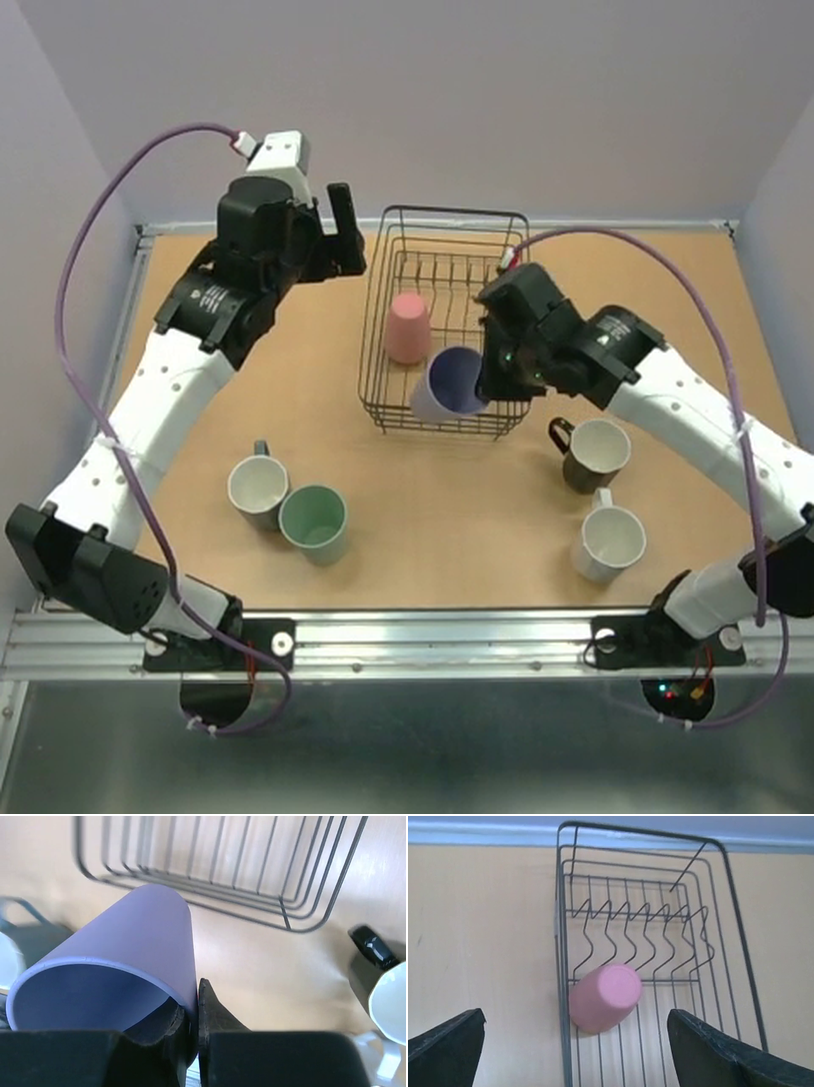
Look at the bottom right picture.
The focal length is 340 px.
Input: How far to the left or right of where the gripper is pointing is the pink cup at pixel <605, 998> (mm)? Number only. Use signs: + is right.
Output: 24
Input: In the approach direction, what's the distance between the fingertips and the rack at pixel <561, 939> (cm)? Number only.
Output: 27.9
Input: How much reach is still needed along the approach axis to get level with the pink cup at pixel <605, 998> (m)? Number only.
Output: 0.131
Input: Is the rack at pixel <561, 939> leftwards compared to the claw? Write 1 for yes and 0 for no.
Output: 1
